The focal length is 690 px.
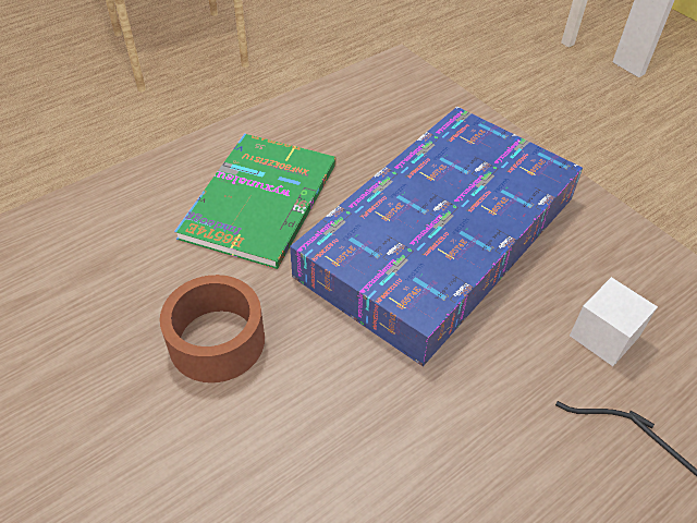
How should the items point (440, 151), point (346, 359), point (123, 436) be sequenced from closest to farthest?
point (123, 436)
point (346, 359)
point (440, 151)

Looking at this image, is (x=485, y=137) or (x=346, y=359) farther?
(x=485, y=137)

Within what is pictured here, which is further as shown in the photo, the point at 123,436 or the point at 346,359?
the point at 346,359

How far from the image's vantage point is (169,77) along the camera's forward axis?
2.47m

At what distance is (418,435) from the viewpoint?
0.65m

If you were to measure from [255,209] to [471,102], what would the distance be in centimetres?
36.3

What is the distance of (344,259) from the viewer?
71.5 cm

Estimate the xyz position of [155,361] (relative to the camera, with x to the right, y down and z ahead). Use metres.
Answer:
(-0.194, 0.100, 0.695)

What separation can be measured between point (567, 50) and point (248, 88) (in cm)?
121.3

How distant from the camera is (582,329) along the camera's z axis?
0.70 meters

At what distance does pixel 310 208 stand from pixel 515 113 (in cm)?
171.5

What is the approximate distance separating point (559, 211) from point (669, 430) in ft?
0.94

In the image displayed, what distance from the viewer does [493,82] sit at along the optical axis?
2488mm

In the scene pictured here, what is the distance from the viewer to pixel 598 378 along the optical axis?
69.0 cm

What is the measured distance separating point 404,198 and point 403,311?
0.15m

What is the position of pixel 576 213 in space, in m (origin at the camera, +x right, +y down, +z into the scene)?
(0.276, -0.059, 0.839)

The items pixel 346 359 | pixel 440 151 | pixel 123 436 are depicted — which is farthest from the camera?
pixel 440 151

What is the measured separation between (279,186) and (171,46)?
6.528 ft

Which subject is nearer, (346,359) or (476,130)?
(346,359)

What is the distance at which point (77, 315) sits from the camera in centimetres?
73.0

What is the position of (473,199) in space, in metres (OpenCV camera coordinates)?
(0.140, -0.069, 0.775)

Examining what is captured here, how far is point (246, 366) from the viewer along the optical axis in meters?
0.68

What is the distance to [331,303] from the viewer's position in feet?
2.44
